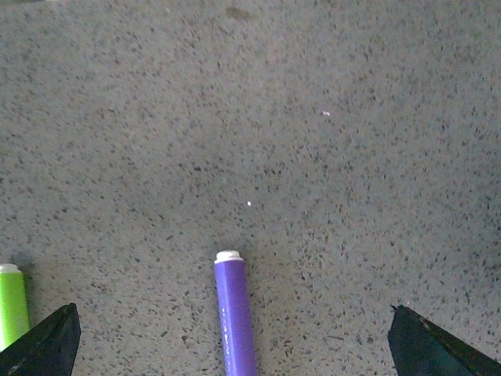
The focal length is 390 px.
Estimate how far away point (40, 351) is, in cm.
7.9
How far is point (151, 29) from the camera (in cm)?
24.7
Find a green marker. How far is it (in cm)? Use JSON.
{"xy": [6, 278], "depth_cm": 20.2}
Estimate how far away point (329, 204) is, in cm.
21.4
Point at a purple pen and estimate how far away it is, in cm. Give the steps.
Pixel: (240, 360)
Edges: (225, 361), (255, 358)
Size in pixels = √((255 - 225)² + (361 - 358)²) = 30 px
True size ≈ 1.5 cm
Distance = focal length × true size / size in pixels = 390 × 1.5 / 30 = 19.5 cm
